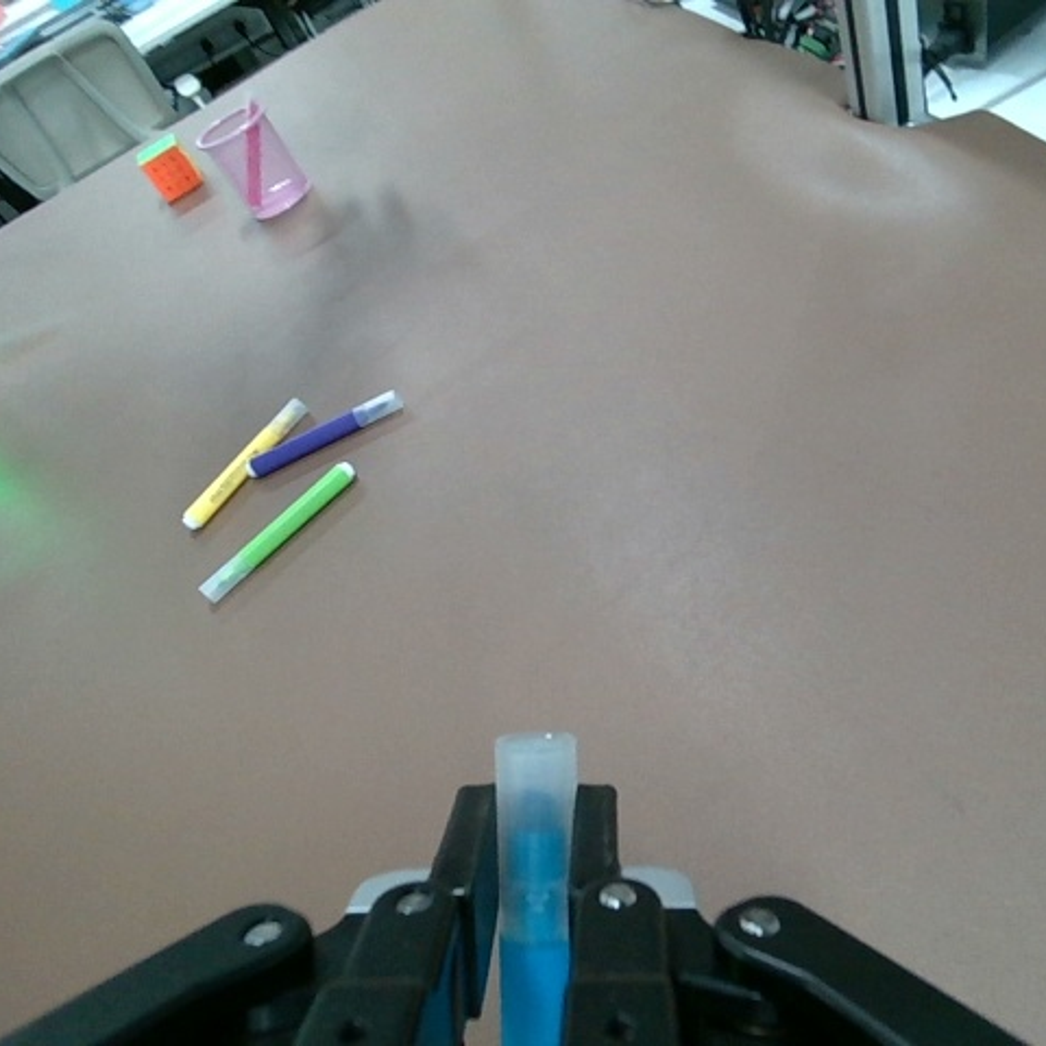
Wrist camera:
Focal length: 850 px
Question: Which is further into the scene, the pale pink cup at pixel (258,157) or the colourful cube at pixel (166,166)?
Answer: colourful cube

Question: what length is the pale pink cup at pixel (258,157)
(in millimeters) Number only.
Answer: 138

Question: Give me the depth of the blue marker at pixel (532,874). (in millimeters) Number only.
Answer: 142

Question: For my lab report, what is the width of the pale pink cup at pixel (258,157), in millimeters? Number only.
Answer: 77

